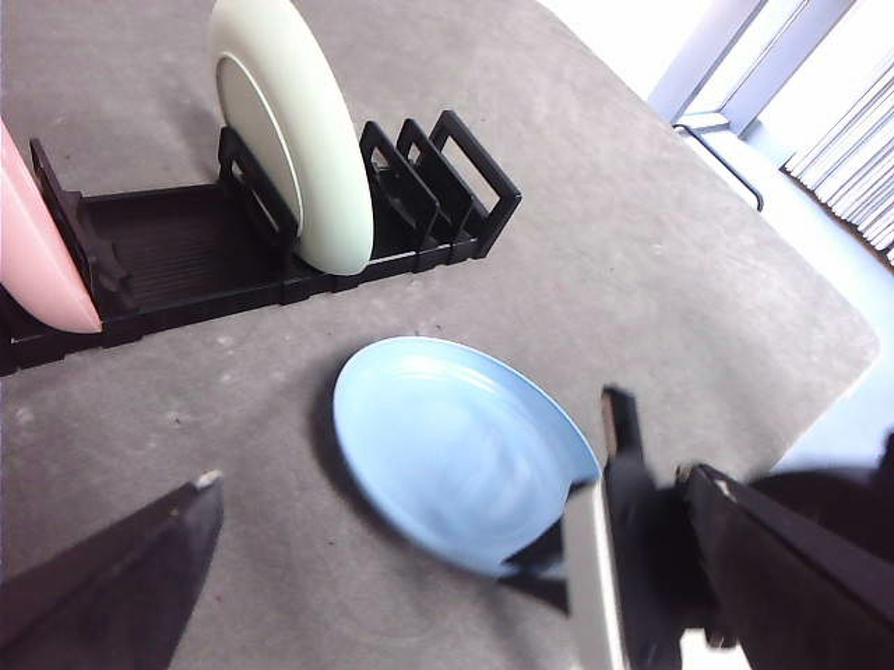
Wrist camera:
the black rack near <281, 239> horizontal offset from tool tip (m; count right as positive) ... -0.126
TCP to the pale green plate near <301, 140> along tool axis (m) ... 0.262
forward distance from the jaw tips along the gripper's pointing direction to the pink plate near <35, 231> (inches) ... 6.6
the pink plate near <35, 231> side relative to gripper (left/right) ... left
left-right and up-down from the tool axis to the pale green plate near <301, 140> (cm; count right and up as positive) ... -8.7, 4.9
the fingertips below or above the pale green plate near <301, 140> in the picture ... below
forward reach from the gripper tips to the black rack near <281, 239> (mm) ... 340
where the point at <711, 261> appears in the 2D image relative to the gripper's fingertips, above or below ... above
